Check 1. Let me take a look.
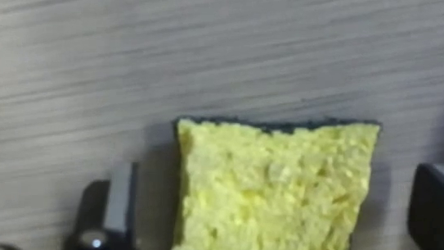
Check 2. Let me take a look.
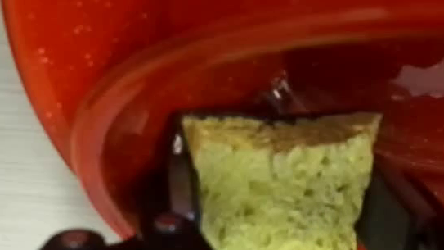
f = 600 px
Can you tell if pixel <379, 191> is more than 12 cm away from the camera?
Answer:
yes
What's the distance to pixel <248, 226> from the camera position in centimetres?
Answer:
15.7 cm
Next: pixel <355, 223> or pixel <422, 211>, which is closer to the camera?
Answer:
pixel <422, 211>
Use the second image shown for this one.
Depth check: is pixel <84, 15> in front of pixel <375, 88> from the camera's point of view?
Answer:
yes
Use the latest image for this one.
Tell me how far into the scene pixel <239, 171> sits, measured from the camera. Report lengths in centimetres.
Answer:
15.3 cm
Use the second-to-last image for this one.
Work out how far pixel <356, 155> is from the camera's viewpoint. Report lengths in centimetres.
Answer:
15.1 cm
